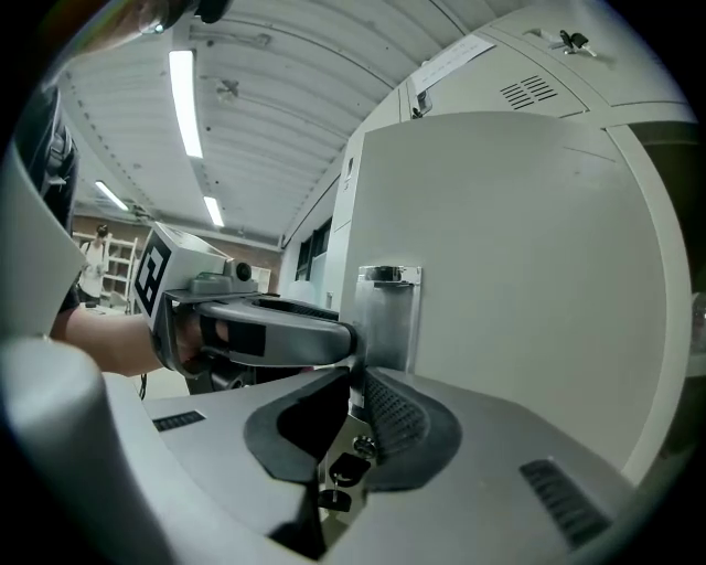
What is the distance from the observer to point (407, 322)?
10.5 cm

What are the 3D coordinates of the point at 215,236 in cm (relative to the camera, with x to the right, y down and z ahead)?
(-383.9, -131.2, 372.2)

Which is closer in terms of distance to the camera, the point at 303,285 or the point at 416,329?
the point at 416,329

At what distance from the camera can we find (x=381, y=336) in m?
0.110

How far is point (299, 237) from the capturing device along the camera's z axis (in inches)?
154.24

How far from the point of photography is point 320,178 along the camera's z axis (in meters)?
2.206

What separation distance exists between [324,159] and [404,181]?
92.10 inches

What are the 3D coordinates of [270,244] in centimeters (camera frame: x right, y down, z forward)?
(-241.0, -114.0, 440.1)

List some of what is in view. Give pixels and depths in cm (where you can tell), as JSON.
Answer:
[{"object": "door", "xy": [520, 254]}, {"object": "latch plate", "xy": [387, 316], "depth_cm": 11.0}]

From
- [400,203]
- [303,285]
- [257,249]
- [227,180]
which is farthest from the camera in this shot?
[257,249]

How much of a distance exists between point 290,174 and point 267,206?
122.0cm

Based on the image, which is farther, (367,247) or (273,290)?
(273,290)

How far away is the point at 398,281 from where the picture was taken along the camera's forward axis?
0.109 meters

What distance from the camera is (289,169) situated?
2.019 meters

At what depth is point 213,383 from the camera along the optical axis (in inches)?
3.90

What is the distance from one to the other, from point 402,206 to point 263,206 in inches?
150.06

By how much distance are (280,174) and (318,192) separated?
24.98 inches

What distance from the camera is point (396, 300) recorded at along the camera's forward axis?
109 mm
